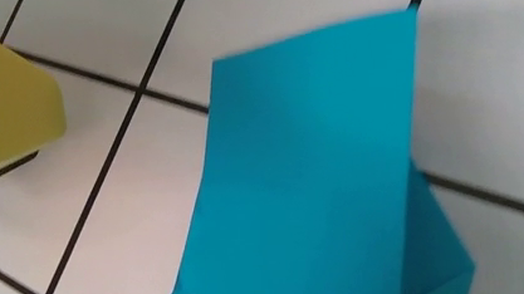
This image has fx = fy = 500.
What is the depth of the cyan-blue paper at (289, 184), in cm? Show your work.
True span ~ 8.8 cm
Opposite edges: (204, 169), (442, 213)
Span in pixels = sqrt((442 - 204)**2 + (213 - 169)**2) = 242 px
Distance from the camera = focal length * true span / span in pixels = 500 * 8.8 / 242 = 18.2 cm
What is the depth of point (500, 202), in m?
0.15
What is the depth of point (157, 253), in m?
0.20
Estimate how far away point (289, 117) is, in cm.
18.4
